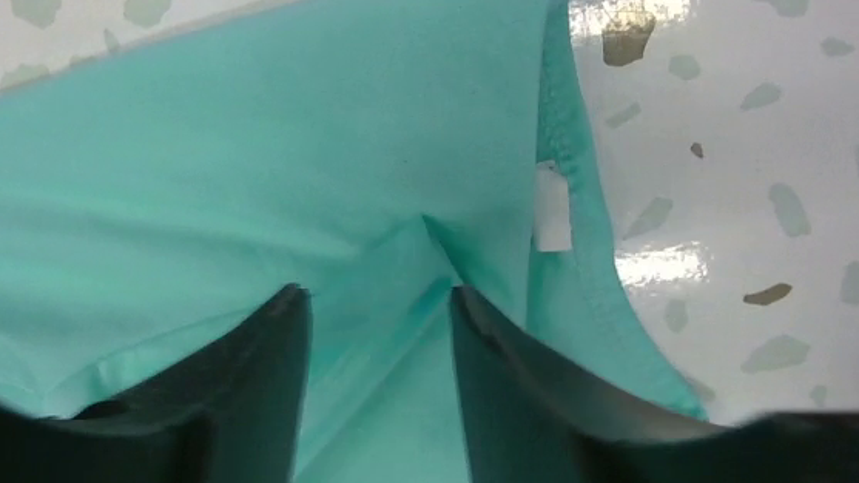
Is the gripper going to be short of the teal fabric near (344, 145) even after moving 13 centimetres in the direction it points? no
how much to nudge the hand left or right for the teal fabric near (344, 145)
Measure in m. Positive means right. -0.011
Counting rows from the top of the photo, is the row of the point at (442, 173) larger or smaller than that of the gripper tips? smaller
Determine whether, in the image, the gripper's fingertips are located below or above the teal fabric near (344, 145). below
